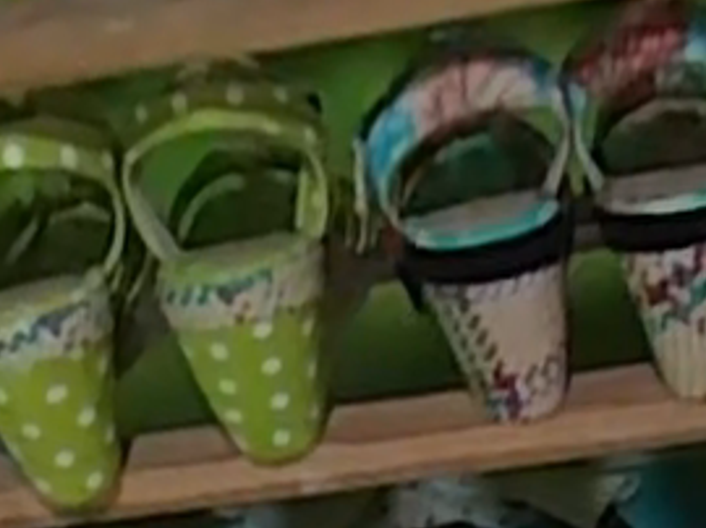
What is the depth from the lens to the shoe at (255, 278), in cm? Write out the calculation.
Opposite edges: (248, 61), (248, 459)
Real size across the line of sight ~ 15.3 cm
Size in pixels = 459 - 61 = 398 px
Focal length ~ 1890 px
Depth = focal length * real size / size in pixels = 1890 * 15.3 / 398 = 72.7 cm
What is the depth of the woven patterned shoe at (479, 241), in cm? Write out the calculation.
Opposite edges: (500, 44), (500, 422)
Real size across the line of sight ~ 14.5 cm
Size in pixels = 422 - 44 = 378 px
Depth = focal length * real size / size in pixels = 1890 * 14.5 / 378 = 72.5 cm
